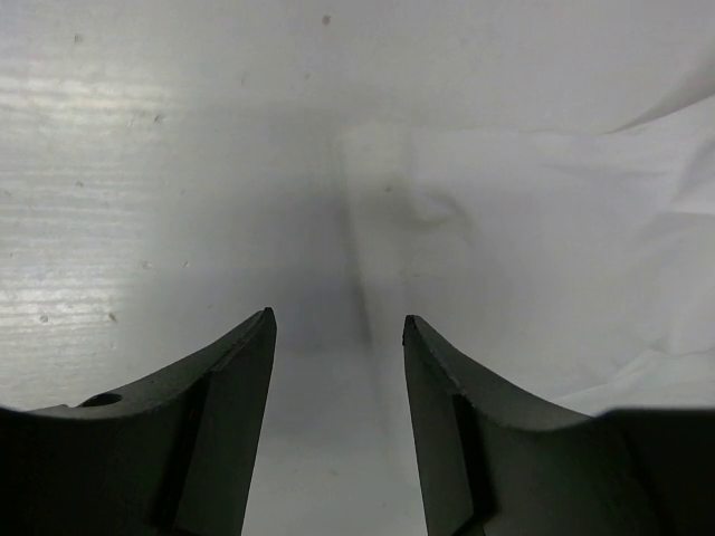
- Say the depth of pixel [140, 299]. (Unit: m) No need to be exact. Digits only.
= 0.17
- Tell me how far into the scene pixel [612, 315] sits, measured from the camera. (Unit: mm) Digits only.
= 257
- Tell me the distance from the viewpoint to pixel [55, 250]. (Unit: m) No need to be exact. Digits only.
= 0.16
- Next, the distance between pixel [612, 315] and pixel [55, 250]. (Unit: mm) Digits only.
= 281
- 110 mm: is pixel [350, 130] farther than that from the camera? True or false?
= true
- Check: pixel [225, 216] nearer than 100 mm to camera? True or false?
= false
